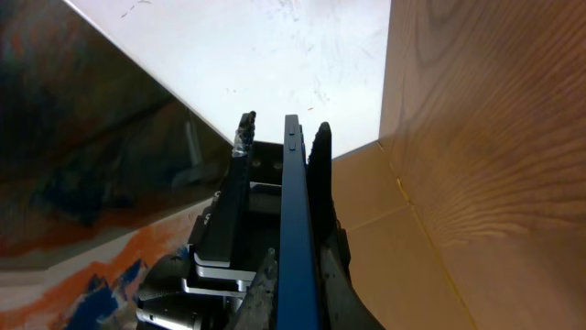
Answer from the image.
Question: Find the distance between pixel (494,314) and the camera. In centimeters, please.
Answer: 55.8

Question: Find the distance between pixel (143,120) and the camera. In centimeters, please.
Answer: 99.5

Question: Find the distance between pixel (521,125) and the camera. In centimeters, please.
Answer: 27.7

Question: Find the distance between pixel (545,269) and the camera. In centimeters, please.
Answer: 33.7

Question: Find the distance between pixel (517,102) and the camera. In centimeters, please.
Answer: 26.8

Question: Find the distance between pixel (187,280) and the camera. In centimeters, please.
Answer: 16.9

